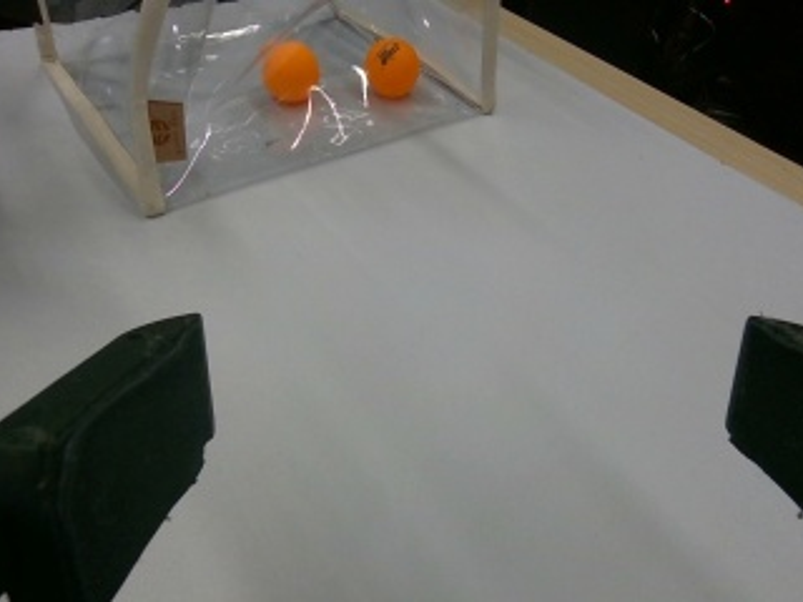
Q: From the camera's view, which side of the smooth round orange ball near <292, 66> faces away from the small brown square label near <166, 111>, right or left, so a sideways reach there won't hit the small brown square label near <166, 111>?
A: right
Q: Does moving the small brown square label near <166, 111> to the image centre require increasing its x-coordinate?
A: yes
